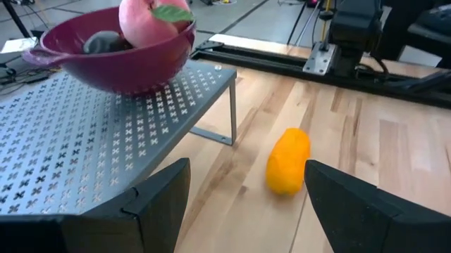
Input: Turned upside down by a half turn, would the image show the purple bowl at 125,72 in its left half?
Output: No
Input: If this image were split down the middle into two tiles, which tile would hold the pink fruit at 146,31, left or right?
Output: Left
